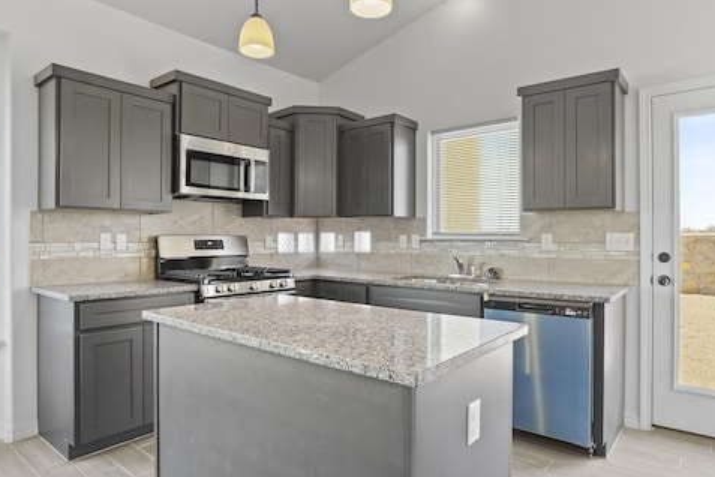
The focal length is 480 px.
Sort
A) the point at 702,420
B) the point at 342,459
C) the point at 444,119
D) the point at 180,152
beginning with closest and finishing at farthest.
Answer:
the point at 342,459 < the point at 702,420 < the point at 180,152 < the point at 444,119

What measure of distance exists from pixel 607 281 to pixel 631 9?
1872mm

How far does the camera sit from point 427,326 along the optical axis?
5.59 feet

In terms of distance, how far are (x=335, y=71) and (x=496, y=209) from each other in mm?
2393

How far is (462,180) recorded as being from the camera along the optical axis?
4.20 meters

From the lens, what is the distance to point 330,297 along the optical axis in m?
4.17

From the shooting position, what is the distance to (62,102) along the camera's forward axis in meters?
3.09

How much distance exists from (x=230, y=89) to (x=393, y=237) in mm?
1937

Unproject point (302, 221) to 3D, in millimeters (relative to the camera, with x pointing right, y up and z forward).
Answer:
(-568, 178, 5099)

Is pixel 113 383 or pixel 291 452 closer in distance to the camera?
pixel 291 452

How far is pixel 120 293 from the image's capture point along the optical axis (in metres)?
3.00

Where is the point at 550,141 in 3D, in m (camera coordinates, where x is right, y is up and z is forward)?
(1.33, 0.66, 3.22)

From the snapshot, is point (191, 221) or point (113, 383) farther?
point (191, 221)

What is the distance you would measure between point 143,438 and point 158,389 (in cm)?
135

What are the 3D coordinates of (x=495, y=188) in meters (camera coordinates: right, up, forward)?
(1.17, 0.42, 3.98)

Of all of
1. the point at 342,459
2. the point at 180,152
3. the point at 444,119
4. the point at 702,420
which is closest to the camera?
the point at 342,459

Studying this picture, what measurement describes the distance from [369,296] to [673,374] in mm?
2172

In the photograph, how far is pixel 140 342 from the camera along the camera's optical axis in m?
3.08

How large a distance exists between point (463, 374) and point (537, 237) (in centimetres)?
249

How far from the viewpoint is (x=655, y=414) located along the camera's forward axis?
306 centimetres

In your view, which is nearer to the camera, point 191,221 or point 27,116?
point 27,116

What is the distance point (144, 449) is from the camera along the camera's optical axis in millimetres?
2983

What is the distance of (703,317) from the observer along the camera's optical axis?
2.91 metres
